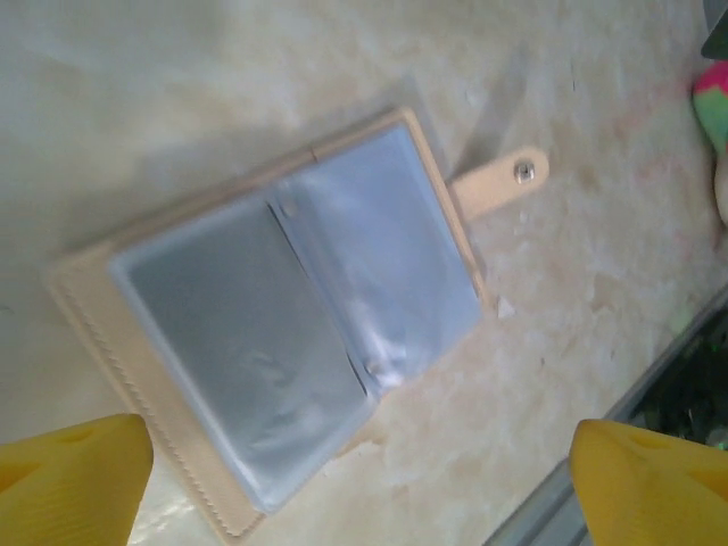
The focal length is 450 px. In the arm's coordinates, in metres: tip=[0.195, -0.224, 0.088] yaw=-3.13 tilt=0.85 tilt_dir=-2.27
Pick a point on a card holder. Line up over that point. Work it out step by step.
Card holder: at (286, 330)
Going straight down, the gripper lands at: (241, 404)
Gap right in the picture: about 0.014 m
Gap up in the picture: about 0.024 m
Picture right, in the arm's axes = (cos(yaw), sin(yaw)) = (cos(-3.13), sin(-3.13)) = (-1.000, -0.012)
Picture up, in the arm's axes = (-sin(yaw), cos(yaw)) = (0.012, -1.000)
Move = gap right * picture right + gap up * picture up = 0.014 * (-1.000, -0.012) + 0.024 * (0.012, -1.000) = (-0.014, -0.024) m
Target = tip + move = (0.195, -0.224) + (-0.014, -0.024) = (0.181, -0.248) m
Distance to move = sqrt((-0.014)^2 + (-0.024)^2) = 0.028 m
Lined up before moving (within 0.02 m)? 0.028 >= 0.02, so no
